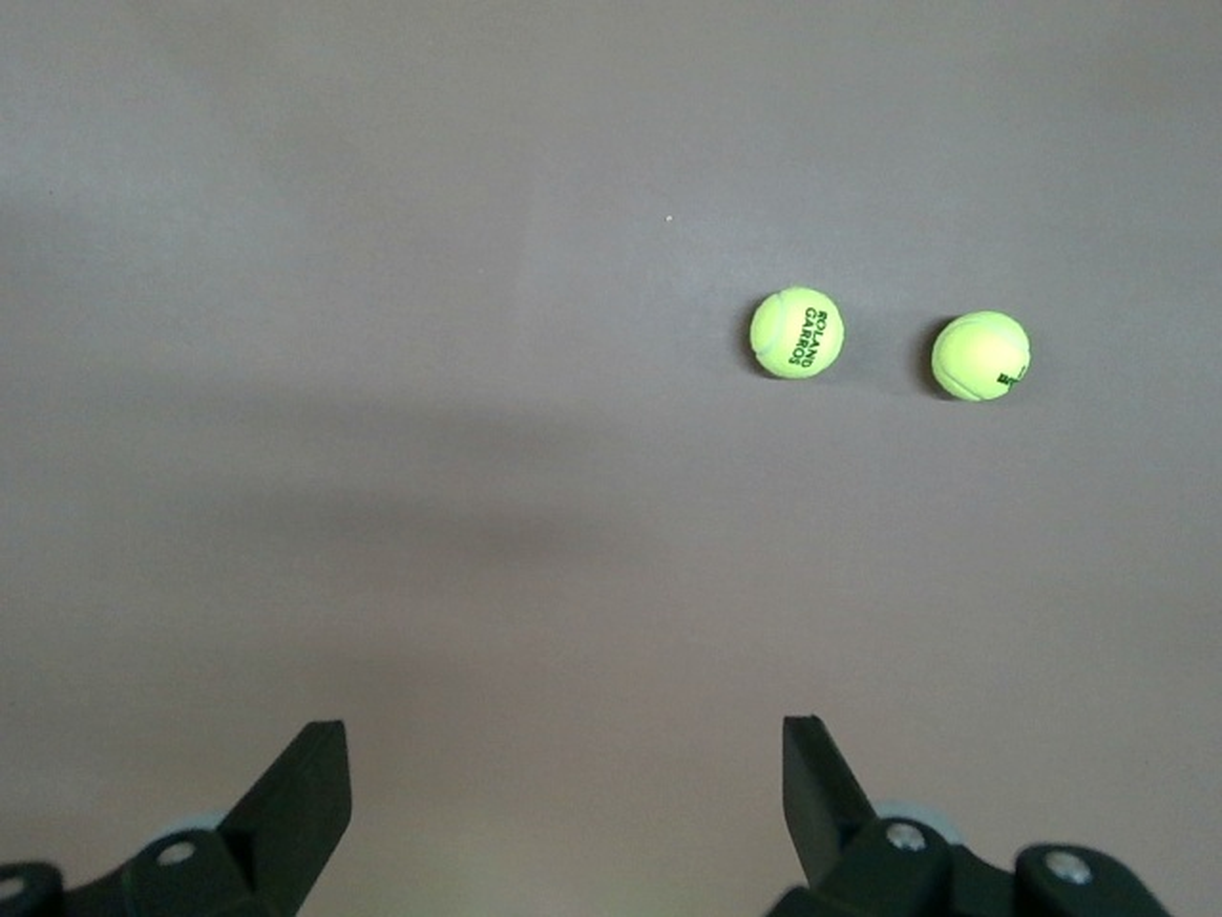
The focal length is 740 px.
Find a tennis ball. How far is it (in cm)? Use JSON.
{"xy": [795, 325], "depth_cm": 54.0}
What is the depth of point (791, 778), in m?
0.140
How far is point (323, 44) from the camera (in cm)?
56.6
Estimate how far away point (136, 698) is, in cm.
65.6
